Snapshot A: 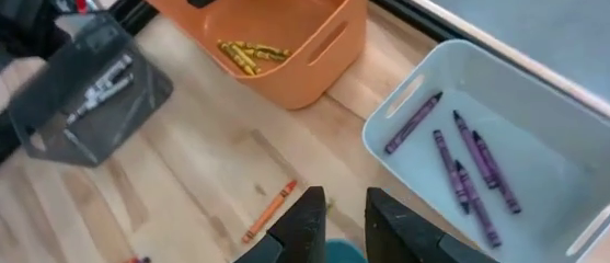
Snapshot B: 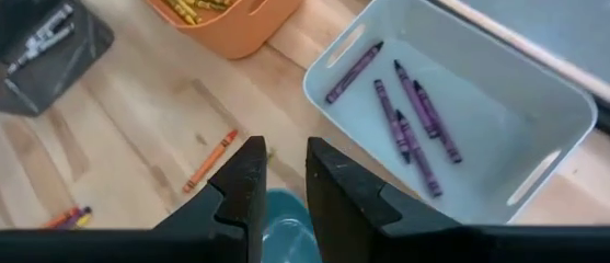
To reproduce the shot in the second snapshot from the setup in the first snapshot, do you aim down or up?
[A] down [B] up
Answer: A
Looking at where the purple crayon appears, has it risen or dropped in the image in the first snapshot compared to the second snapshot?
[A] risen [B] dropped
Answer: B
